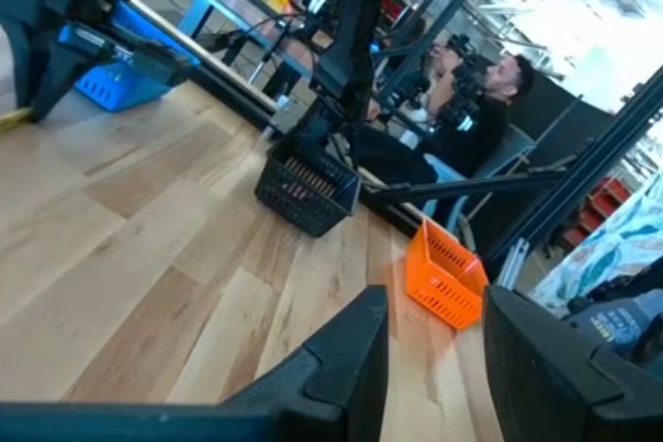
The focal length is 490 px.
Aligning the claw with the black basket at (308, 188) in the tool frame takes 107 millimetres left and 88 millimetres down.
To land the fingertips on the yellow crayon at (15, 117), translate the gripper 297 millimetres left, 7 millimetres up and 271 millimetres forward.
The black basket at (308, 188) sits 435 millimetres from the gripper's fingertips.
